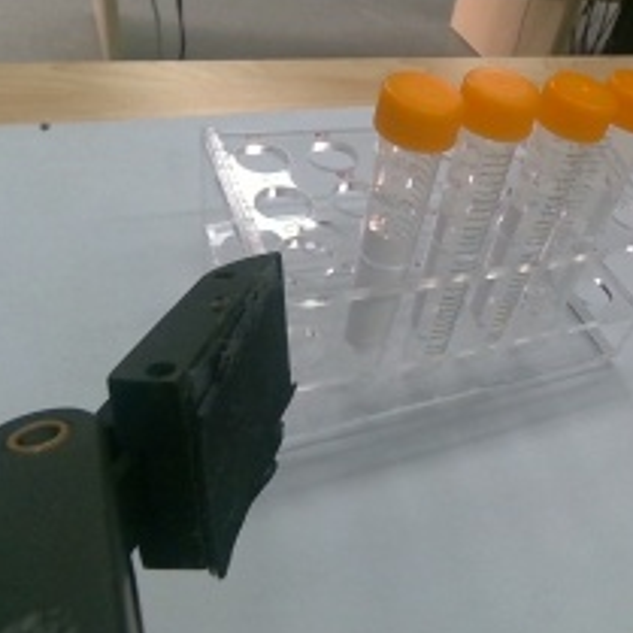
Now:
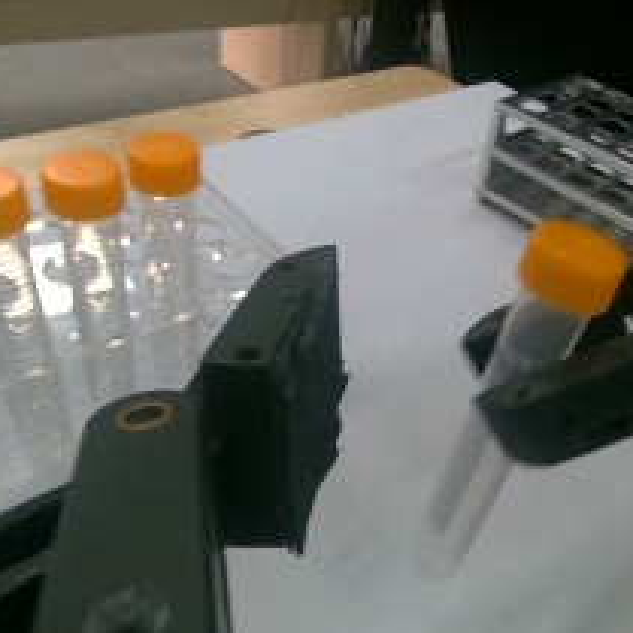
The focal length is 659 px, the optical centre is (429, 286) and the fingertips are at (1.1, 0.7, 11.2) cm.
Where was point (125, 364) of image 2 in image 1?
[517, 291]
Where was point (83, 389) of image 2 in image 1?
[476, 305]
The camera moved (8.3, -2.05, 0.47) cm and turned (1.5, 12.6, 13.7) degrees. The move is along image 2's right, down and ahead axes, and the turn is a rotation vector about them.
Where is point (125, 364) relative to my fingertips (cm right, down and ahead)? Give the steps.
In image 1: (517, 291)
Lens distortion: small
With the camera's turn undone = (517, 291) rotated by (-1.5, -12.6, -13.7) degrees = (374, 304)
Shift in x = 374 − 125 = 249 px
Pixels from centre = 374 − 429 = -55 px
Depth = (focal length × move right − pixels from centre × move ahead) ÷ shift = (659 × 8.3 − (-55) × 0.47) ÷ 249 = (5469.7 − (-25.85)) ÷ 249 = 5495.55 ÷ 249 = 22.1 cm
Right of the camera = (x − centre x) × depth ÷ focal length = (125 − 429) × 22.1 ÷ 659 = -10.2 cm
Down from the camera = (y − centre y) × depth ÷ focal length = (364 − 286) × 22.1 ÷ 659 = 2.6 cm
From the fingertips = (right, down, depth) − fingertips = (-10.2, 2.6, 22.1) − (1.1, 0.7, 11.2) = (-11.3, 1.9, 10.9) cm
Would closing now pinch that exact spot? no
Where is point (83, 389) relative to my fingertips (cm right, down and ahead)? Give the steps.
In image 1: (476, 305)
Lens distortion: small
With the camera's turn undone = (476, 305) rotated by (-1.5, -12.6, -13.7) degrees = (337, 328)
Shift in x = 337 − 83 = 254 px
Pixels from centre = 337 − 429 = -92 px
Depth = (focal length × move right − pixels from centre × move ahead) ÷ shift = (659 × 8.3 − (-92) × 0.47) ÷ 254 = (5469.7 − (-43.24)) ÷ 254 = 5512.94 ÷ 254 = 21.7 cm
Right of the camera = (x − centre x) × depth ÷ focal length = (83 − 429) × 21.7 ÷ 659 = -11.4 cm
Down from the camera = (y − centre y) × depth ÷ focal length = (389 − 286) × 21.7 ÷ 659 = 3.4 cm
From the fingertips = (right, down, depth) − fingertips = (-11.4, 3.4, 21.7) − (1.1, 0.7, 11.2) = (-12.5, 2.7, 10.5) cm
Would closing now pinch that exact spot? no
